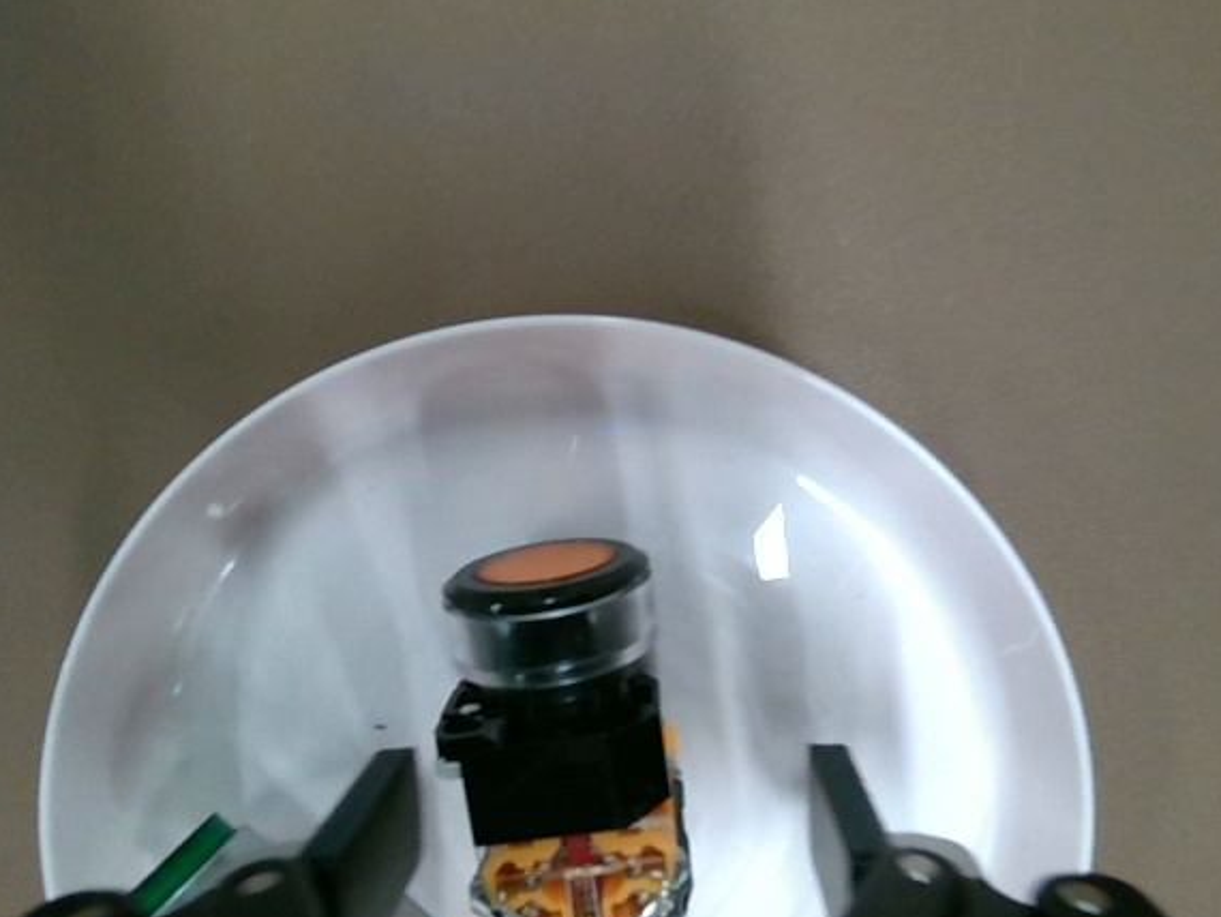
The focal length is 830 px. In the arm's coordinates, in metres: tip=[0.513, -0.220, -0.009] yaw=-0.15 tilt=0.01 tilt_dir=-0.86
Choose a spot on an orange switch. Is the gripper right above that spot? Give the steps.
Orange switch: at (555, 750)
Going straight down, the gripper lands at: (612, 774)
Offset right in the picture ~ -0.006 m
Offset up in the picture ~ 0.022 m
Picture right, in the arm's axes = (cos(yaw), sin(yaw)) = (cos(-0.15), sin(-0.15)) = (0.989, -0.149)
Picture up, in the arm's axes = (-sin(yaw), cos(yaw)) = (0.149, 0.989)
Move = offset right * picture right + offset up * picture up = -0.006 * (0.989, -0.149) + 0.022 * (0.149, 0.989) = (-0.003, 0.023) m
Goal = tip + move = (0.513, -0.220) + (-0.003, 0.023) = (0.510, -0.197) m
Distance to move = sqrt((-0.003)**2 + 0.023**2) = 0.023 m
Lined up (within 0.02 m)? 0.023 >= 0.02, so no
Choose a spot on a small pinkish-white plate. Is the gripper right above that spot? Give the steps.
Small pinkish-white plate: at (898, 577)
Going straight down, the gripper lands at: (612, 774)
Offset right in the picture ~ 0.053 m
Offset up in the picture ~ 0.041 m
Picture right, in the arm's axes = (cos(yaw), sin(yaw)) = (cos(-0.15), sin(-0.15)) = (0.989, -0.149)
Picture up, in the arm's axes = (-sin(yaw), cos(yaw)) = (0.149, 0.989)
Move = offset right * picture right + offset up * picture up = 0.053 * (0.989, -0.149) + 0.041 * (0.149, 0.989) = (0.059, 0.033) m
Goal = tip + move = (0.513, -0.220) + (0.059, 0.033) = (0.572, -0.187) m
Distance to move = sqrt(0.059**2 + 0.033**2) = 0.068 m
Lined up (within 0.02 m)? 0.068 >= 0.02, so no
